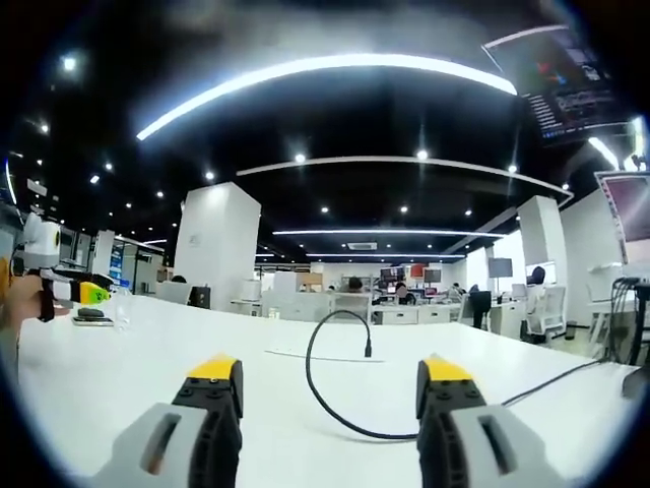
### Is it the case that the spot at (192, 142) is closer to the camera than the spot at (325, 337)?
no

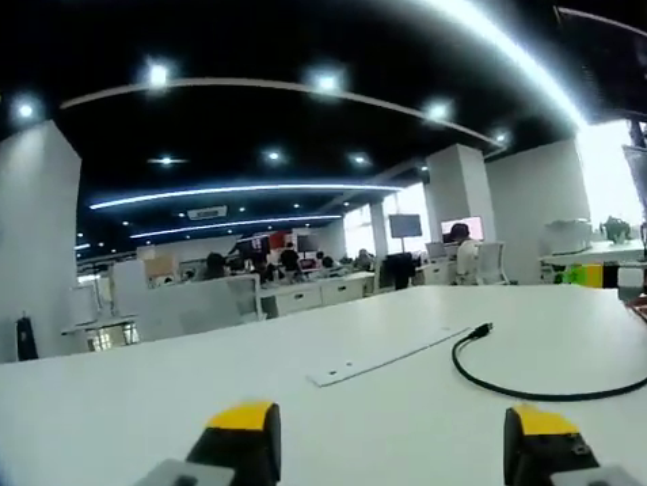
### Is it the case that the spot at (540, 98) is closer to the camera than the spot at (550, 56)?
no

